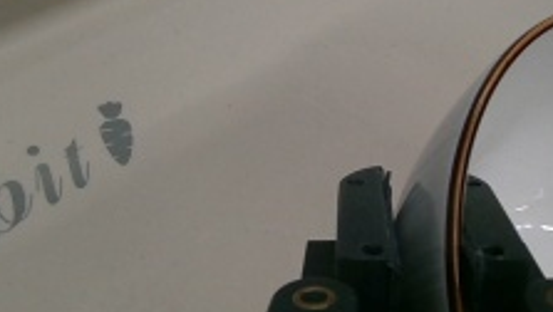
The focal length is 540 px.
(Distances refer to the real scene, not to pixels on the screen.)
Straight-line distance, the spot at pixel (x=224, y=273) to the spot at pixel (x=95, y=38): 3 inches.
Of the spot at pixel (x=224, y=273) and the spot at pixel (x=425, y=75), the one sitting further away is the spot at pixel (x=425, y=75).
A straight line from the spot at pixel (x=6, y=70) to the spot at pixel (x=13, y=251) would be 2 inches long.
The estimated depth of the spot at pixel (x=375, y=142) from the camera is 7 inches.
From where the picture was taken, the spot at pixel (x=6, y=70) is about 7 inches away.
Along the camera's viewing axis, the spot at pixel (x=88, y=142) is 6 inches out.
